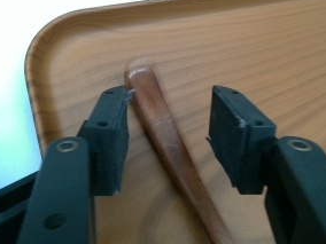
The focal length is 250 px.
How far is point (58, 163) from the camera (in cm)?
6.6
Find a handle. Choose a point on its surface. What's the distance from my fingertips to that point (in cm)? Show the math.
Where the fingertips would meet: pixel (175, 111), depth ~ 11.2 cm
Handle: pixel (163, 128), depth ~ 11.8 cm
Ahead = object depth - fingertip depth = 11.8 - 11.2 = 0.6 cm
Right of the fingertips ~ -0.5 cm
Down from the fingertips ~ 0.9 cm
Distance = sqrt(ahead**2 + right**2 + down**2) = sqrt(0.6**2 + (-0.5)**2 + 0.9**2) = 1.2 cm
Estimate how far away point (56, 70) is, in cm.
12.5
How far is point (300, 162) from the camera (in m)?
0.065
